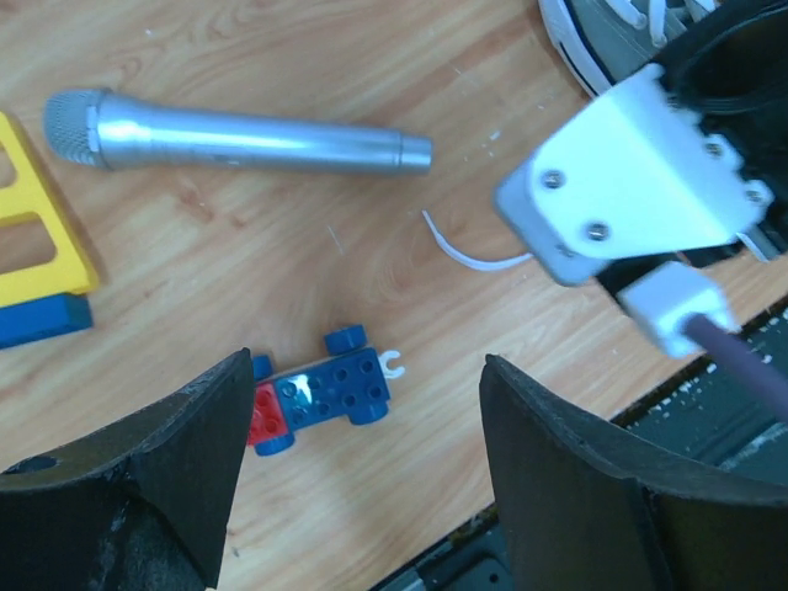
**Is a rightward sweep from the image centre the one that risks meeting the mic near (110, 132)?**
no

**Where would the shoe near (610, 33) land, bottom or top, once the image is given a quarter-turn counterclockwise?**
top

**Measuring horizontal pixel position from the image's left edge, is the mic near (110, 132) farther from that edge than the shoe near (610, 33)?**
no

